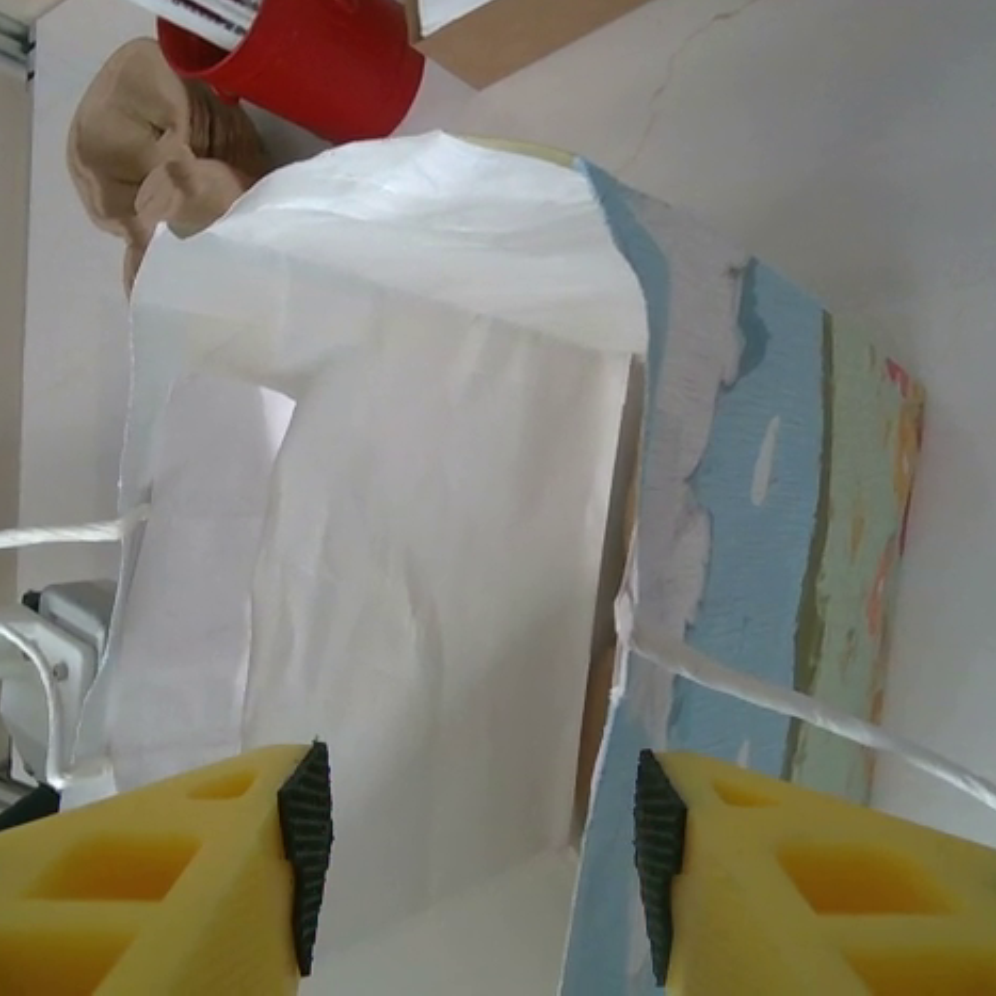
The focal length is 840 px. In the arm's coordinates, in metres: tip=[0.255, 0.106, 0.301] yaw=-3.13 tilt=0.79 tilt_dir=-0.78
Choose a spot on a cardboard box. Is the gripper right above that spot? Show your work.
Cardboard box: pixel (553, 9)
Where the gripper would land: (828, 641)
Gap right in the image ~ -0.142 m
Gap up in the image ~ 0.285 m
Image right, in the arm's axes = (cos(yaw), sin(yaw)) = (cos(-3.13), sin(-3.13)) = (-1.000, -0.012)
Image up, in the arm's axes = (-sin(yaw), cos(yaw)) = (0.012, -1.000)
Move = gap right * image right + gap up * image up = -0.142 * (-1.000, -0.012) + 0.285 * (0.012, -1.000) = (0.145, -0.283) m
New position = tip + move = (0.255, 0.106) + (0.145, -0.283) = (0.400, -0.177) m
Length of the move = sqrt(0.145**2 + (-0.283)**2) = 0.318 m
Lined up (within 0.02 m)? 0.318 >= 0.02, so no
